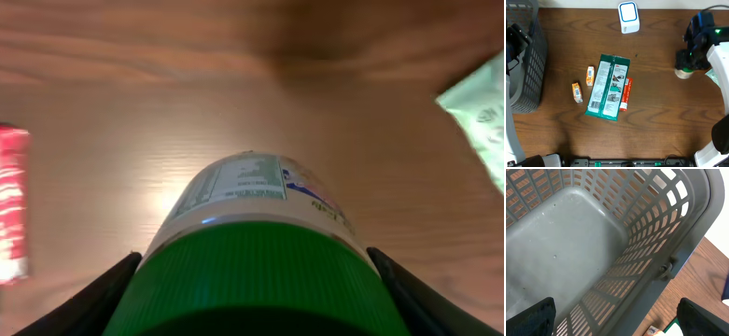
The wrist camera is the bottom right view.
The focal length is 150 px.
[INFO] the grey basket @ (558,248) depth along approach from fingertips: 26.1 centimeters.
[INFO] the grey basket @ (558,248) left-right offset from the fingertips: Left by 13.8 centimeters.
